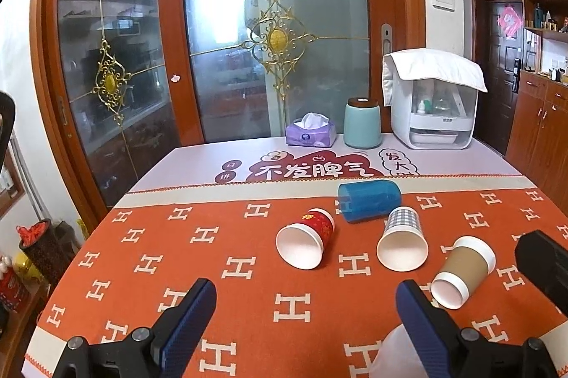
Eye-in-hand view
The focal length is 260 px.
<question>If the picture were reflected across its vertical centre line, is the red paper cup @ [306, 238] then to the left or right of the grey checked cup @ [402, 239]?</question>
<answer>Right</answer>
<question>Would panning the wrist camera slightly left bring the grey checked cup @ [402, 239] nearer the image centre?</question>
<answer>No</answer>
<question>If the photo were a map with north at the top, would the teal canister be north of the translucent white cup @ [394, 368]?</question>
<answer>Yes</answer>
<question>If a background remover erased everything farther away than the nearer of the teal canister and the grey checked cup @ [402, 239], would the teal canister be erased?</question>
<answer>Yes</answer>
